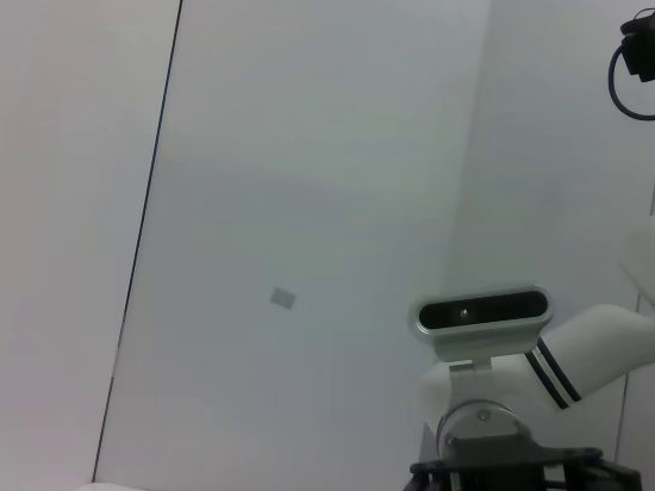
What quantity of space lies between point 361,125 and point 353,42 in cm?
10.8

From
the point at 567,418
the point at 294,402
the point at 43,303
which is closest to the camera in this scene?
the point at 43,303

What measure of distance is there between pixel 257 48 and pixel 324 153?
0.525 feet

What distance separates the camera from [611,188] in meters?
1.416

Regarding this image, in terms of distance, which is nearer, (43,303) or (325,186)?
(43,303)

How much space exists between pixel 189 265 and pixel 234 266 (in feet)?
0.178

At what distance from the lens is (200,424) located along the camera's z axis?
34.63 inches

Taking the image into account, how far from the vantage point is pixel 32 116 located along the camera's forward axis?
675mm

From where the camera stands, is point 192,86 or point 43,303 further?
point 192,86

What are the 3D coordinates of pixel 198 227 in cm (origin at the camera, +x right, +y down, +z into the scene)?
(-16.1, -2.3, 90.4)

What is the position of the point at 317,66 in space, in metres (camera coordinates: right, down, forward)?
(-0.013, -0.228, 0.922)

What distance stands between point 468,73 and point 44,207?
0.531m

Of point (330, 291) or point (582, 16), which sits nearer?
point (330, 291)

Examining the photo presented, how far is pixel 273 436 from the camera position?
87.6cm

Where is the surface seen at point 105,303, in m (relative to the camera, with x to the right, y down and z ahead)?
(-0.255, 0.066, 0.842)

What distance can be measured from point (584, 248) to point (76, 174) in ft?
3.278

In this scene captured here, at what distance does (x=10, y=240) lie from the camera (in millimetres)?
658

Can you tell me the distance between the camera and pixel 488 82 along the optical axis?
1438 millimetres

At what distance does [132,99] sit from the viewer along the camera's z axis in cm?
85.1

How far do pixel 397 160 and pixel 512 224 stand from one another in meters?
0.577

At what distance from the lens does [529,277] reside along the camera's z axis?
1.401 m

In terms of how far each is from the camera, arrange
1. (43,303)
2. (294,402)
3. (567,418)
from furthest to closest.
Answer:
(567,418) → (294,402) → (43,303)

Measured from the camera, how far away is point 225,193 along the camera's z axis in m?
0.909
